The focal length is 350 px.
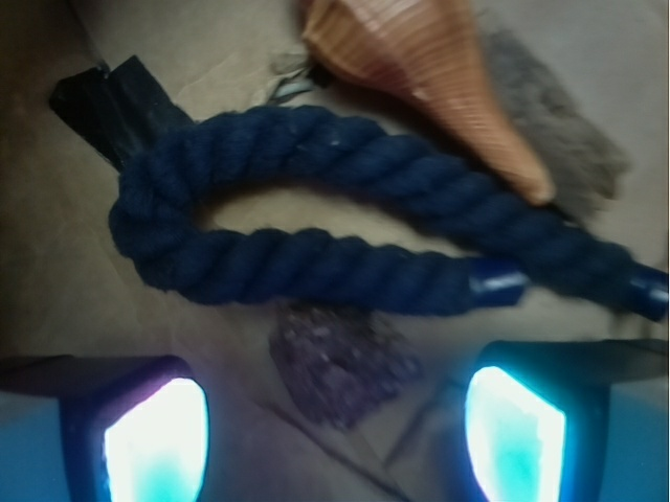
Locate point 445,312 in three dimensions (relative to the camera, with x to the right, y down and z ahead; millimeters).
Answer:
(33, 14, 89)

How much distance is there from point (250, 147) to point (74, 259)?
0.258ft

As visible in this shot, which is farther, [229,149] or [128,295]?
[128,295]

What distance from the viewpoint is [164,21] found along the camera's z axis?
0.11 metres

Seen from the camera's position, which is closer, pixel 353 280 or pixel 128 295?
pixel 353 280

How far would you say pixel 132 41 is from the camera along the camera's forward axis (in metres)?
0.11

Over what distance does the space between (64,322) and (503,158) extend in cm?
14.7

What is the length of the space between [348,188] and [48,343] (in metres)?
0.12

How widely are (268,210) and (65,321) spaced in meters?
0.08

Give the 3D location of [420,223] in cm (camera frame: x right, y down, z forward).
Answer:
(3.0, -1.0, 10.3)

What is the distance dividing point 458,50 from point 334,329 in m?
0.08

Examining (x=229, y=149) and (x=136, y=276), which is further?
(x=136, y=276)

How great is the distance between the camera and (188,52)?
108 mm

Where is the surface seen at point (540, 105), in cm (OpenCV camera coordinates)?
(5.9, -4.0, 8.7)

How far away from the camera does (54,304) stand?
117mm

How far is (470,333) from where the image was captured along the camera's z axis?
0.10 m

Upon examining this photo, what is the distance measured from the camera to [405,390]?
0.333 ft

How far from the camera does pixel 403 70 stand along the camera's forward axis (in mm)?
78

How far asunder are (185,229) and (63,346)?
0.07 metres

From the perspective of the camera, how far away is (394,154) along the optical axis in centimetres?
8.5

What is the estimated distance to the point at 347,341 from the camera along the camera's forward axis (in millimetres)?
102
